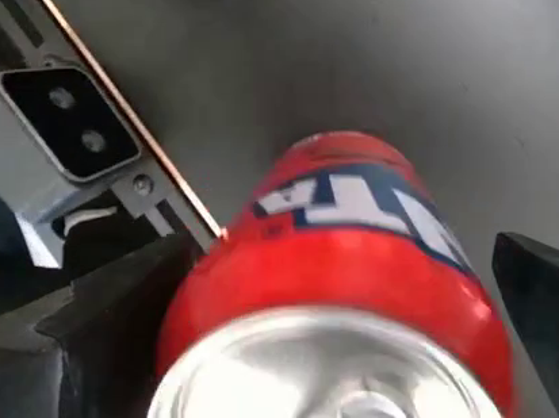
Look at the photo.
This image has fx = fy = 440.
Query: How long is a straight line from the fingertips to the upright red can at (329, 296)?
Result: The straight-line distance between the gripper tips and the upright red can at (329, 296) is 5.6 cm.
